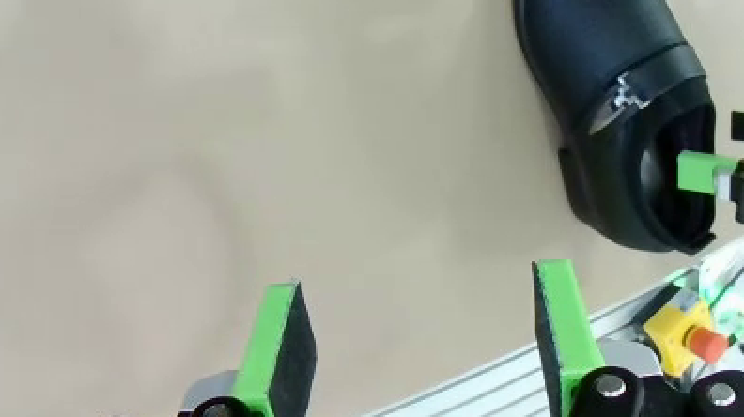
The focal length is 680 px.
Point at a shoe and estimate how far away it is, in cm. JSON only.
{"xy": [617, 70], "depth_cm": 39.8}
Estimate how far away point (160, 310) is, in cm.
36.9
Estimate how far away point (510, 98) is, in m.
0.448
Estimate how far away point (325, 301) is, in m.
0.415
